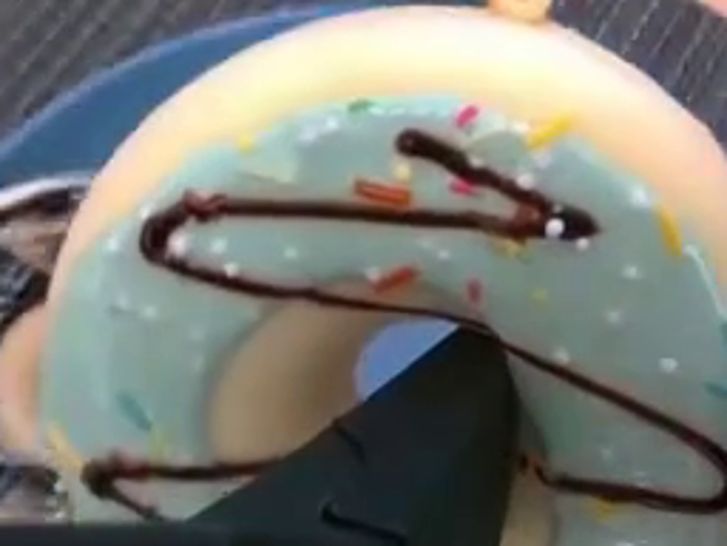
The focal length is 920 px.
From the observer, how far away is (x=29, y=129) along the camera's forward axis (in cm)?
20.2

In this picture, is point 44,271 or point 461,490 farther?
point 44,271

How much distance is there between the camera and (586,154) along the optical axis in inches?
3.11

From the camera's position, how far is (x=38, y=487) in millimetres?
176

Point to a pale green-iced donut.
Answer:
(404, 345)

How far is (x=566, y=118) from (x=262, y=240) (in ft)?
0.100

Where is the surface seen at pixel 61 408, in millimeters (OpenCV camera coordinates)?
(-30, 14, 103)

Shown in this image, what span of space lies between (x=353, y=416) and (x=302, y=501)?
1.4 cm

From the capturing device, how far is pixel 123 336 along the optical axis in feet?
0.319

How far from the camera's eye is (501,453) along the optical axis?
91mm

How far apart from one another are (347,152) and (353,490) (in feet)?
0.101

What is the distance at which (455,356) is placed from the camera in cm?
9.1

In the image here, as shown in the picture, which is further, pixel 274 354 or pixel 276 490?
pixel 274 354

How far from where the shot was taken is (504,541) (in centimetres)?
10.0

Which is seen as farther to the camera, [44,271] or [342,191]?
[44,271]

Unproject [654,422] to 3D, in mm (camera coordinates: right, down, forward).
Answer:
(29, 15, 88)

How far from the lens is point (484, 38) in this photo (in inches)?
3.26

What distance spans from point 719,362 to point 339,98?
4.4cm
